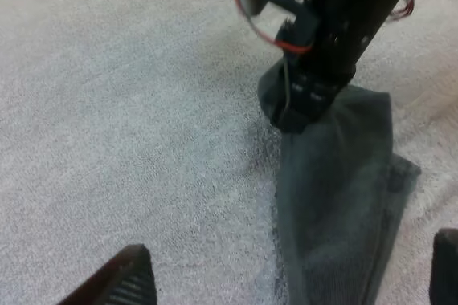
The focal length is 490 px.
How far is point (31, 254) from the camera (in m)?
0.39
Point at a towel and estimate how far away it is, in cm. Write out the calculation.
Location: (337, 197)
Endpoints: (276, 197), (406, 198)
Size in pixels = √((406 − 276)² + (198 − 197)²) = 130 px
Real size ≈ 12.2 cm
Depth = focal length × real size ÷ size in pixels = 490 × 12.2 ÷ 130 = 46.0 cm
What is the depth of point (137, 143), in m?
0.45
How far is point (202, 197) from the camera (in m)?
0.43
